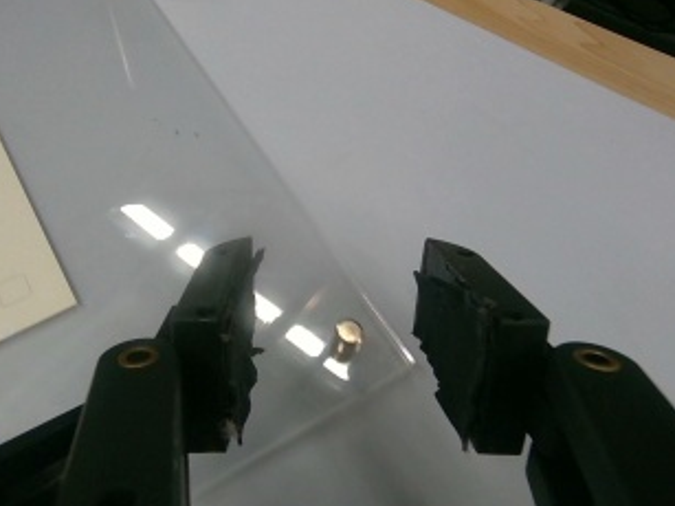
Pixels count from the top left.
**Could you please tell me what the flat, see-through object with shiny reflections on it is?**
It is a clear, plastic-looking sheet or panel.

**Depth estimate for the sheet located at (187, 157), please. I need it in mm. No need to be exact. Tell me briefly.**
The sheet located at (187, 157) sits about 179mm away.

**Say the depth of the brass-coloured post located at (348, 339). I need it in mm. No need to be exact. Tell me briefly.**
Somewhere near 133mm.

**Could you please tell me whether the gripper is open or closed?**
It is open.

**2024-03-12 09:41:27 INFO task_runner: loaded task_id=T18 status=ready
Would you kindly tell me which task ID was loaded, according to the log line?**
The task ID that was loaded is T18.

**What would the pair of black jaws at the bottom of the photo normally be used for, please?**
They are normally used for grasping and holding objects.

